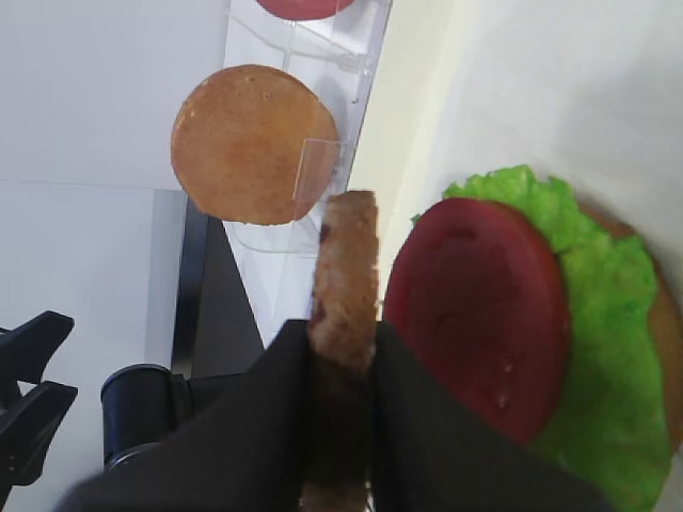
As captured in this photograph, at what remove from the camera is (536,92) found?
17.3 cm

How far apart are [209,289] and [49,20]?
41.5 centimetres

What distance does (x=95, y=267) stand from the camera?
1.15 meters

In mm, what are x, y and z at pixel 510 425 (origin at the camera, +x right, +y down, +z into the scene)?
(46, 51, 144)

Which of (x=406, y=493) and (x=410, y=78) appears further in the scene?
(x=410, y=78)

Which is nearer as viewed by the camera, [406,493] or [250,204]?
[406,493]

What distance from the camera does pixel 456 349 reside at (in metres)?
0.16

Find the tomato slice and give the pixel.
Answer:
[477, 314]

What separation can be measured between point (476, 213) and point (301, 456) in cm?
9.0

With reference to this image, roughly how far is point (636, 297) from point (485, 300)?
4.3cm

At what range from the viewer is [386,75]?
231 mm

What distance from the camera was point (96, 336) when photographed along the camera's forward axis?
122.1 centimetres

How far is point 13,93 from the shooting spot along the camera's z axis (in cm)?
64.0

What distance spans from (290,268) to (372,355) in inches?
12.60

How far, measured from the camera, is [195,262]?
875 mm

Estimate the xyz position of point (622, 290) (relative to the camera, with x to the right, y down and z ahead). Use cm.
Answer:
(6.4, 1.2, 12.1)

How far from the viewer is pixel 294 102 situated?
0.970ft

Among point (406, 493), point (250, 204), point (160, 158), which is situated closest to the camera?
point (406, 493)
